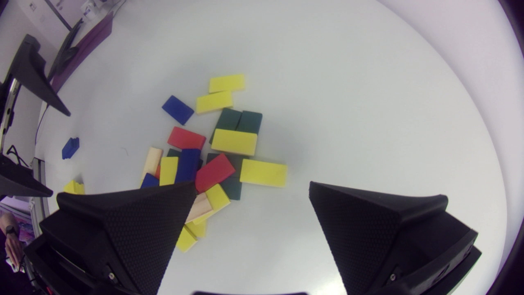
the yellow brick @ (x=264, y=173) span across (mm): 21
the yellow brick @ (x=264, y=173) size along longest axis (mm): 41
